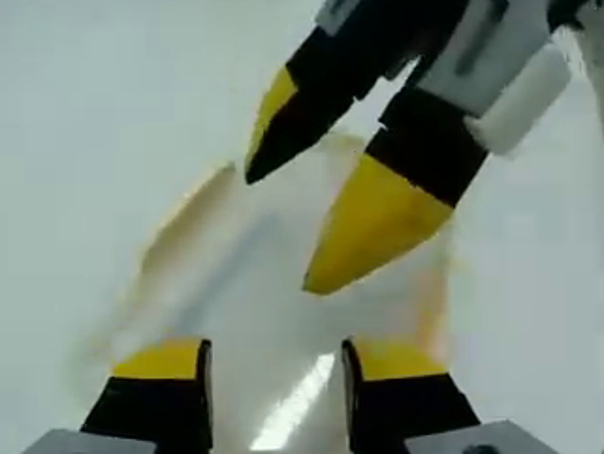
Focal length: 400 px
The distance between the lens and point column 236, row 25 is 412 mm.
The distance from the camera to point column 572, row 132 comes out to 340 mm.
Point column 51, row 211 has a depth from the camera of 244 mm.
In this image, point column 36, row 106 is behind point column 234, row 409 by roughly 120 mm.
The depth at point column 211, row 311 is 219 mm.
